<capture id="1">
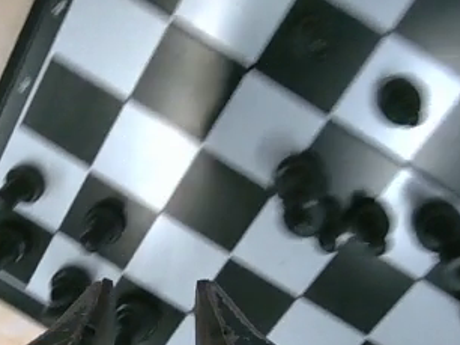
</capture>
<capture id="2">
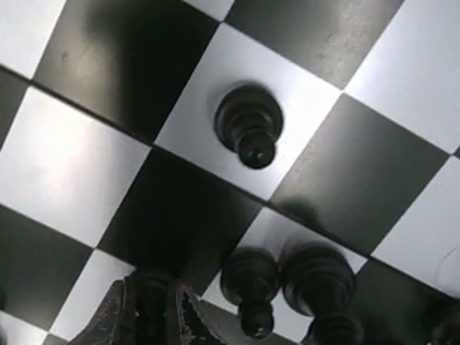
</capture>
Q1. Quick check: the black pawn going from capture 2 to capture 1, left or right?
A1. left

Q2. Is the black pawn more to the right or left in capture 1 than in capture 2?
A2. left

